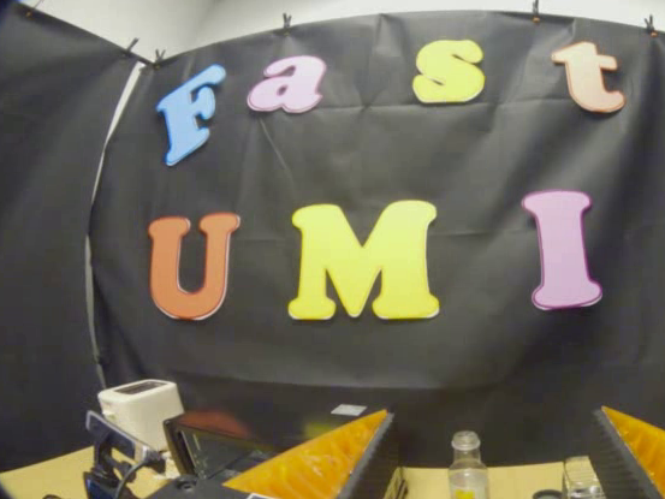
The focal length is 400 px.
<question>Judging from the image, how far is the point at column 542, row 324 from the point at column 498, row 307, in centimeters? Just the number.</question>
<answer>11.0</answer>
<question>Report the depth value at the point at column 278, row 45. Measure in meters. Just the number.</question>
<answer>1.126</answer>
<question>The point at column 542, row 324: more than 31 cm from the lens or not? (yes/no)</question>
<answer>Yes.</answer>
